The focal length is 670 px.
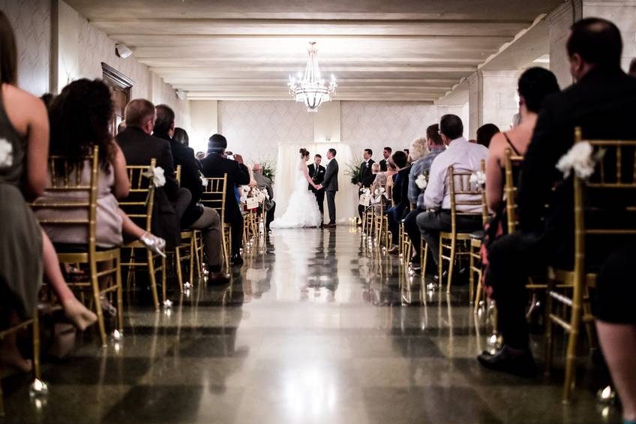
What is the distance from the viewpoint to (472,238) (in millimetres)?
4376

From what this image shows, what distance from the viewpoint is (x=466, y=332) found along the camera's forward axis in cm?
353

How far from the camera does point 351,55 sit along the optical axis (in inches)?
444

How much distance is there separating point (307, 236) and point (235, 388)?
9.29 meters

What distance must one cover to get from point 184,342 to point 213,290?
1836 mm

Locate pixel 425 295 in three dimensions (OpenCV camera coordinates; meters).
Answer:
(0.78, 0.60, 4.84)

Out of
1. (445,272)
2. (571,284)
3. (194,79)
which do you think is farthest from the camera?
(194,79)

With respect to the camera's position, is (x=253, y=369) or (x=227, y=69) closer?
(x=253, y=369)

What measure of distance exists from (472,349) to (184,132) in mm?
3670

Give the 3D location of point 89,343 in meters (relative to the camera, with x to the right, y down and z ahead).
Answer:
(-1.12, 0.64, 3.29)

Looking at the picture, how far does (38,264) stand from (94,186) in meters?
0.77

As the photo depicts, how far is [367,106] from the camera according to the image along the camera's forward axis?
17.1 m

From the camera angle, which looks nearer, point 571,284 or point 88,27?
point 571,284

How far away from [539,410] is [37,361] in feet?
5.85

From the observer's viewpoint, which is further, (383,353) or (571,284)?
(383,353)

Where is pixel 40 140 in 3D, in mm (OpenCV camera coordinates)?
(-1021, -262, 2496)

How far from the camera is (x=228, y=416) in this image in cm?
217

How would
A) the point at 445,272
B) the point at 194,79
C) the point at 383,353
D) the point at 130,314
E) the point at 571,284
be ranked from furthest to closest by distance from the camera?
the point at 194,79 > the point at 445,272 > the point at 130,314 > the point at 383,353 > the point at 571,284

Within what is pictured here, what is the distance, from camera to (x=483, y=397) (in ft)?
7.80

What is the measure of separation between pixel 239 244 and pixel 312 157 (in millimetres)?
9718

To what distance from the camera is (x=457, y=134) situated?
5.33 m

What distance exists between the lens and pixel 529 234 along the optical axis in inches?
101

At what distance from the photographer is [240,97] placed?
16205 mm
